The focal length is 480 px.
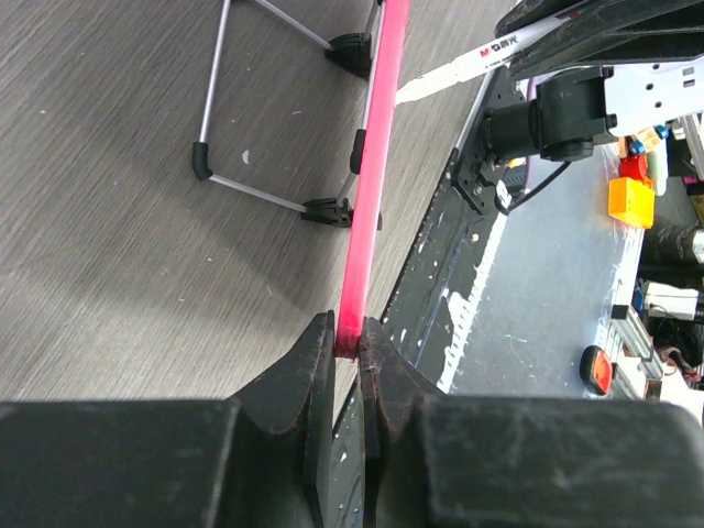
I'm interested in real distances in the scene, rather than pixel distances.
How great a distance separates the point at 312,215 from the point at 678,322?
392.7 cm

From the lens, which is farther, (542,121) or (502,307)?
(502,307)

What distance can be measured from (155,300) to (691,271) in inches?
134.40

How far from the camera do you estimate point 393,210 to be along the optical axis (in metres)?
0.468

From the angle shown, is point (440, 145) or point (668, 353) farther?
point (668, 353)

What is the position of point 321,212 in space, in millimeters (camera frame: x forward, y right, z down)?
(395, -25, -42)

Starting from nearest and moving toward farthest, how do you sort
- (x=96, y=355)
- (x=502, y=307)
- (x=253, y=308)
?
(x=96, y=355) < (x=253, y=308) < (x=502, y=307)

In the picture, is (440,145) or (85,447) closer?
(85,447)

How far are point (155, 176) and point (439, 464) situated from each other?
32.0 centimetres

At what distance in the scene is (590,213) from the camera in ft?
2.619

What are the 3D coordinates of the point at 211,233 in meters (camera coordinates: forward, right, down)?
(0.337, -0.099, -0.022)

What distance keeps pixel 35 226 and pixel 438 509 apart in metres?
0.301

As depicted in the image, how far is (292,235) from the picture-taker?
385 mm

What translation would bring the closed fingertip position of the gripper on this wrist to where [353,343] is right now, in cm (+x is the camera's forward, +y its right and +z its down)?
(-3.7, 0.3, 0.0)

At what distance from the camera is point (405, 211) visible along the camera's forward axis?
1.575ft

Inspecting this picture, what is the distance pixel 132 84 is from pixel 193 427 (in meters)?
0.325

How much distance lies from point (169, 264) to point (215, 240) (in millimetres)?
37

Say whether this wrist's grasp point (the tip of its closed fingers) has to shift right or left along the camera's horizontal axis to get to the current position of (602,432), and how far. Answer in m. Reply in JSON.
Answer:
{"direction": "right", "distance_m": 0.020}

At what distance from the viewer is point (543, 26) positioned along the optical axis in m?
0.183

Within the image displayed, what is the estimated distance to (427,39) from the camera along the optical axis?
1.687ft

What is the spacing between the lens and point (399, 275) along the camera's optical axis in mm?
473

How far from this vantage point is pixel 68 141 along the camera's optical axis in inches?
10.95

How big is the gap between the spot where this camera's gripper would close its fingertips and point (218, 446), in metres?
0.113

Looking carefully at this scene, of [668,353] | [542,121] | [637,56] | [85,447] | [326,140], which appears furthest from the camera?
[668,353]

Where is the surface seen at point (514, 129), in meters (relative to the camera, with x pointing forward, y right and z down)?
(0.538, 0.184, -0.153)

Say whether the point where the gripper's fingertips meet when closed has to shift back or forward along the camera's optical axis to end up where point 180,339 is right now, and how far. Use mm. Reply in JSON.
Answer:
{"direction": "forward", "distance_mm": 171}

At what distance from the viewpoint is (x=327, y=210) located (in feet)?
1.297
